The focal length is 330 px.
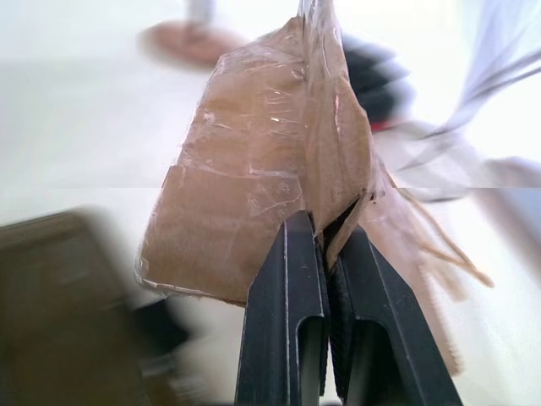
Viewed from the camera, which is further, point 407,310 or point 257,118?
point 257,118

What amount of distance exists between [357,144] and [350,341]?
1.64 inches

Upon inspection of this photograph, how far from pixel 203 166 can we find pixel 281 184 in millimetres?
32

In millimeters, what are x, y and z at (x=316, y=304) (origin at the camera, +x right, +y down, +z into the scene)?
(9, 19, 62)

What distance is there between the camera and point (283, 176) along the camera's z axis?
0.422 feet

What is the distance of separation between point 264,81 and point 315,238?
0.128m

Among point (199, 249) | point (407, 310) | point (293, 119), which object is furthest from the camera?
point (293, 119)

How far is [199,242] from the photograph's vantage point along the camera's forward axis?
0.108 m

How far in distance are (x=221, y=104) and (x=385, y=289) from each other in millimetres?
128

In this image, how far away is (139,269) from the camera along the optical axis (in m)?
0.103

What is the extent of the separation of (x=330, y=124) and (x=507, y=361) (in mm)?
286

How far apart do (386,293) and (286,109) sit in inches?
4.52

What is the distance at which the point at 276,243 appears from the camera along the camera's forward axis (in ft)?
0.243

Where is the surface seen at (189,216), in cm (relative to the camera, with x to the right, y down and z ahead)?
(-2.6, 0.5, 11.4)

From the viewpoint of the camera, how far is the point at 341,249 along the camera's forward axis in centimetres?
7.0

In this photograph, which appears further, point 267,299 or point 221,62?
point 221,62

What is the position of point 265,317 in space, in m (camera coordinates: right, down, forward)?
(0.000, 0.021, 0.060)

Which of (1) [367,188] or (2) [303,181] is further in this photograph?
(2) [303,181]

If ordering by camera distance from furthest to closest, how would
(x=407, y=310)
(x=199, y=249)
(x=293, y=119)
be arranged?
1. (x=293, y=119)
2. (x=199, y=249)
3. (x=407, y=310)

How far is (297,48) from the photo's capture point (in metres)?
0.197

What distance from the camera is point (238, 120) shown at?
0.513 feet

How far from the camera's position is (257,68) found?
7.39 inches

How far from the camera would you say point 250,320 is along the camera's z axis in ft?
0.198
